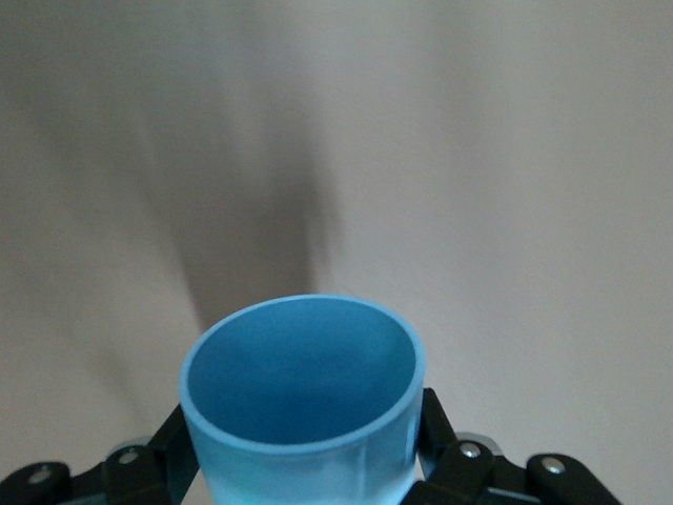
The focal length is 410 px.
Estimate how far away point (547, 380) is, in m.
0.27
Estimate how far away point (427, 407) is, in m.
0.14
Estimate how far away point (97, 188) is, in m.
0.22
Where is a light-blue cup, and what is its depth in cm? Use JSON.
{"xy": [302, 386], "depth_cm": 17.5}
